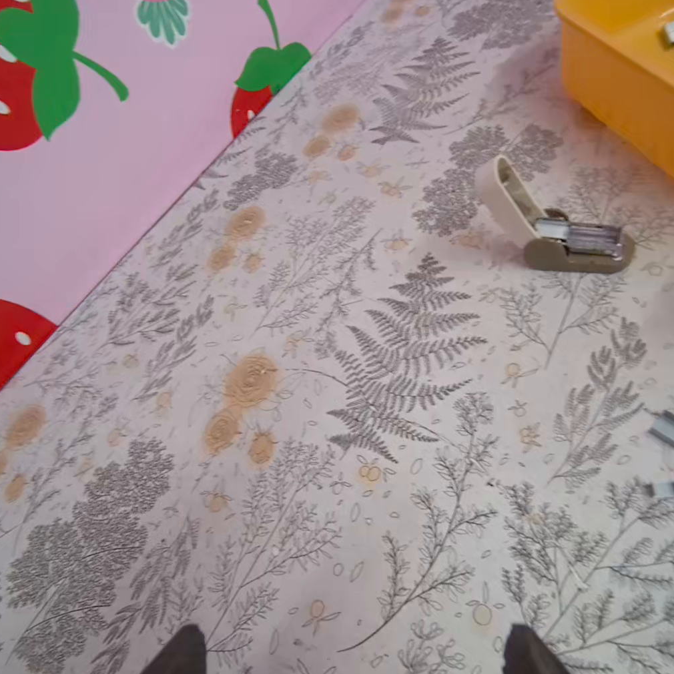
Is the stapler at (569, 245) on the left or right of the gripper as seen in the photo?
From what I can see, right.

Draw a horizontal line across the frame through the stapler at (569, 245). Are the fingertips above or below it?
The fingertips appear below the stapler at (569, 245) in the frame.

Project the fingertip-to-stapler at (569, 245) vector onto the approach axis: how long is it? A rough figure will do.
24 cm or so.

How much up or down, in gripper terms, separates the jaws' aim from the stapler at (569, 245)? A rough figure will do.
Estimate: 4 cm up.

